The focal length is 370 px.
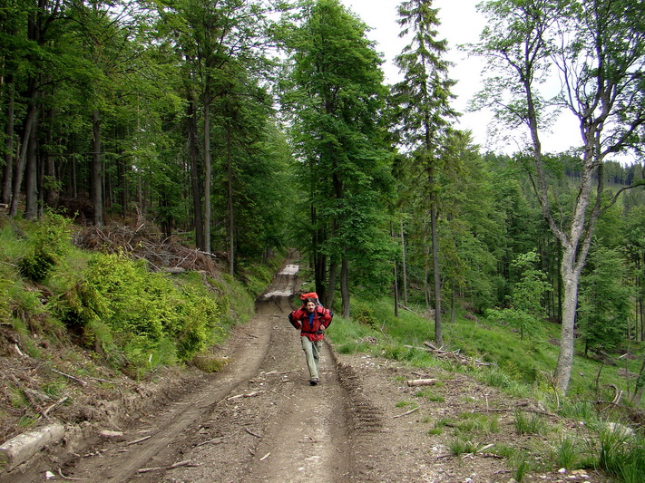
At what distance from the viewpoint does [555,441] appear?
4.17 meters

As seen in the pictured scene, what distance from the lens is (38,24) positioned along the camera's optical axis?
12067 millimetres

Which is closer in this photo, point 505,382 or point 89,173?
point 505,382

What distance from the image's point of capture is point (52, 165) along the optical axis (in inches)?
807

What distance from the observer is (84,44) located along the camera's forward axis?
11.9 metres

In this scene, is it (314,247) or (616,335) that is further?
(616,335)

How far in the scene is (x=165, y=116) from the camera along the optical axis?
2036cm

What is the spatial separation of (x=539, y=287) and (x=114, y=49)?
26.7 meters

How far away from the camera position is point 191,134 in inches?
767

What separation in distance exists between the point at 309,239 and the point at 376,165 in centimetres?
767

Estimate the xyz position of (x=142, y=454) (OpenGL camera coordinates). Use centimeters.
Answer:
(-219, -260, -457)

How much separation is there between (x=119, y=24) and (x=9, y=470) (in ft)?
42.7

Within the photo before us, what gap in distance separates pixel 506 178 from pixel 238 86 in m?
13.2

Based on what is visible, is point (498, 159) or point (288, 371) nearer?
point (288, 371)

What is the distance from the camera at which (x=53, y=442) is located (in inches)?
168

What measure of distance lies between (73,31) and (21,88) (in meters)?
4.75

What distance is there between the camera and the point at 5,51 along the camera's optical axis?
10.3 m

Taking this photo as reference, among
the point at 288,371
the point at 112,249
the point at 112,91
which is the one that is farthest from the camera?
the point at 112,91

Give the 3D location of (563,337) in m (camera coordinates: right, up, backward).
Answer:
(8.76, -3.49, -13.37)

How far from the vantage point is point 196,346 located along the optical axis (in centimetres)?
933

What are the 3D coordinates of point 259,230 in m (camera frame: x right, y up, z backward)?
(-4.28, 0.75, -25.59)

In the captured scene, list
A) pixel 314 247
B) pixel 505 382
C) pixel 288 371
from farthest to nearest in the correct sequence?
pixel 314 247 > pixel 288 371 > pixel 505 382

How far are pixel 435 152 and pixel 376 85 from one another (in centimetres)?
457
